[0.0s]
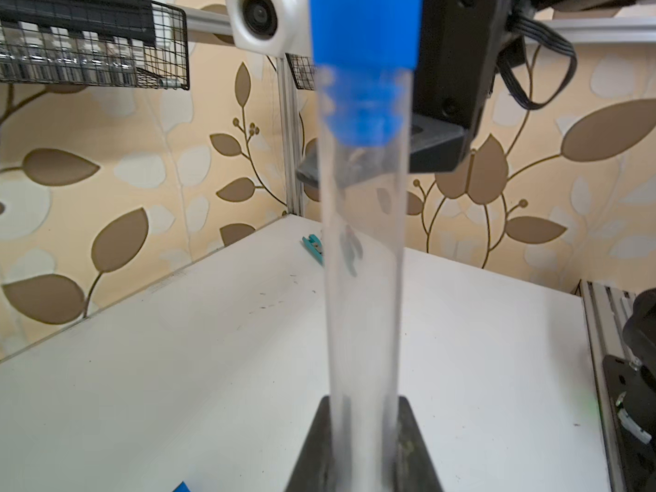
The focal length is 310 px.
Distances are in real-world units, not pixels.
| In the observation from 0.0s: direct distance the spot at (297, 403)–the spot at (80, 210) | 433 millimetres |
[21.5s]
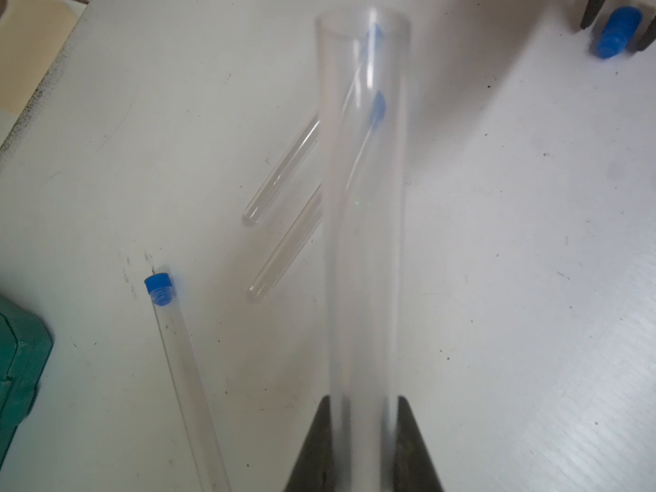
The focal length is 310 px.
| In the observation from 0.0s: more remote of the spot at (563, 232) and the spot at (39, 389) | the spot at (563, 232) |
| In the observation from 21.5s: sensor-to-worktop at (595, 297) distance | 149 millimetres |
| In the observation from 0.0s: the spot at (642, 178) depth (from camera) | 463 millimetres |
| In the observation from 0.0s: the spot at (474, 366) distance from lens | 412 millimetres |
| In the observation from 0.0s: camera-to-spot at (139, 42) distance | 380 millimetres |
